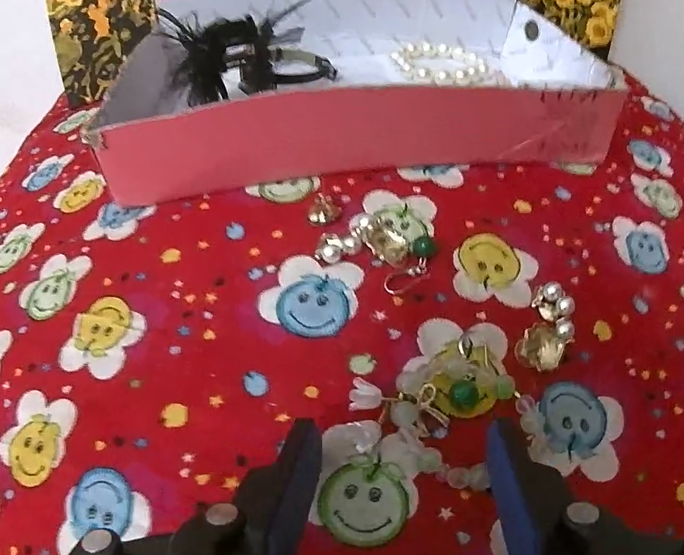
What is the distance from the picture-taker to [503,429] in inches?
3.95

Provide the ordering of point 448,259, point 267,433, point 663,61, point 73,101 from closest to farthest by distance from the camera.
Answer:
1. point 267,433
2. point 448,259
3. point 73,101
4. point 663,61

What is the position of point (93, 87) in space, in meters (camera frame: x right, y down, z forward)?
(-0.213, -0.164, 0.299)

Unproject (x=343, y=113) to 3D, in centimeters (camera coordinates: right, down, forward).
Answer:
(-0.1, -7.1, 17.7)

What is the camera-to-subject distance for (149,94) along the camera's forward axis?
24.8cm

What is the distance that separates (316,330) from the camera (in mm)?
151

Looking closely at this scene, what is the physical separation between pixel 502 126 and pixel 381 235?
3.30 inches

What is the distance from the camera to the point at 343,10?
28.1cm

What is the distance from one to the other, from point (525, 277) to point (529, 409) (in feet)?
0.193

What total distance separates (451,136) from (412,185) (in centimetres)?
3.1

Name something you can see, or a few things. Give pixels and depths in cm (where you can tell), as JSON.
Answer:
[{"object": "pink box", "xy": [351, 142], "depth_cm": 19.1}, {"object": "pearl bracelet", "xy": [443, 66]}]

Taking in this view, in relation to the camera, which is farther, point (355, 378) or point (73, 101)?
point (73, 101)

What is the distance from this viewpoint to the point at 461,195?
0.643ft

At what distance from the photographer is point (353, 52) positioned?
30.9 cm

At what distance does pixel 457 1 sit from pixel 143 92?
23.2 centimetres

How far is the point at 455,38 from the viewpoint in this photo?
307 millimetres

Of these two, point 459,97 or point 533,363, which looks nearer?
point 533,363

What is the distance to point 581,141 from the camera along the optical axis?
0.204m
